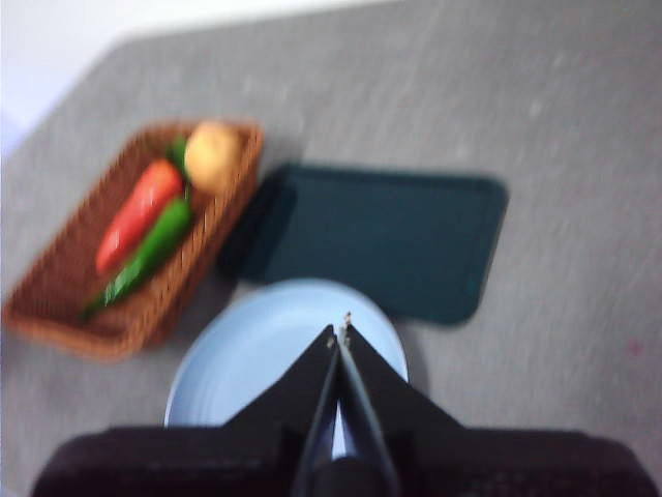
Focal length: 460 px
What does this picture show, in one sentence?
A black gripper is over a pale blue plate on a grey surface, with a dark tray and a brown basket holding red, green and yellowish vegetables nearby.
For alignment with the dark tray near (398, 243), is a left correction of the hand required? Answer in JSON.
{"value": false}
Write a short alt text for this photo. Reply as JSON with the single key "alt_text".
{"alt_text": "A blurry view past a black gripper of a pale blue plate, a dark tray and a brown basket of vegetables"}
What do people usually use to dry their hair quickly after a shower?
A hair dryer
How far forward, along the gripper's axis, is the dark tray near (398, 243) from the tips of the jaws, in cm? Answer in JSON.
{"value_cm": 29.9}
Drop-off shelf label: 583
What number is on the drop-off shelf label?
583
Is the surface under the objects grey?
Yes, it is grey.
